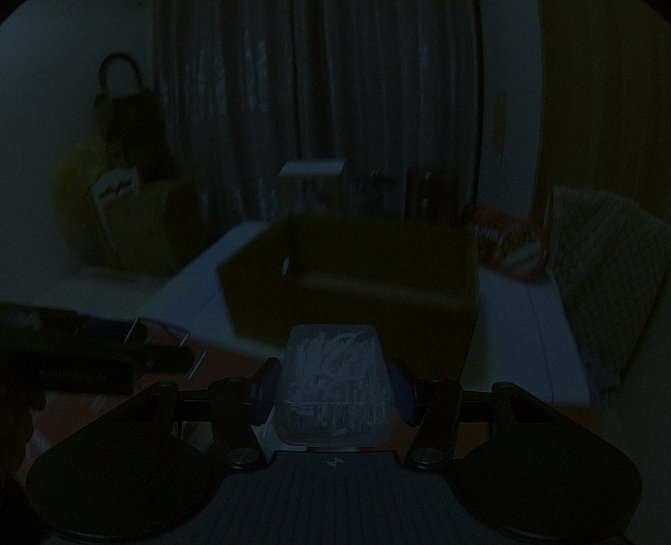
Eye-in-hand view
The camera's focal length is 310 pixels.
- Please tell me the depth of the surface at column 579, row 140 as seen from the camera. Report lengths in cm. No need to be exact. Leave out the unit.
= 48
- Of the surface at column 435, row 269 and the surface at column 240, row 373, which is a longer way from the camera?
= surface at column 435, row 269
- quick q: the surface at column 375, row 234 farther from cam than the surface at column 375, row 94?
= no
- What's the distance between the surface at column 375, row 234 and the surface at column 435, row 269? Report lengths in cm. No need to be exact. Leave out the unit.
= 12
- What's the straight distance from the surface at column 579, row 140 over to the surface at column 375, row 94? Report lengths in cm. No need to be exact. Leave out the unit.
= 105
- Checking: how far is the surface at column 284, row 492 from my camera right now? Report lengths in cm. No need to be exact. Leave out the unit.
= 5
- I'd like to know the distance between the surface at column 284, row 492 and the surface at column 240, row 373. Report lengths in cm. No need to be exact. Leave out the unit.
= 40
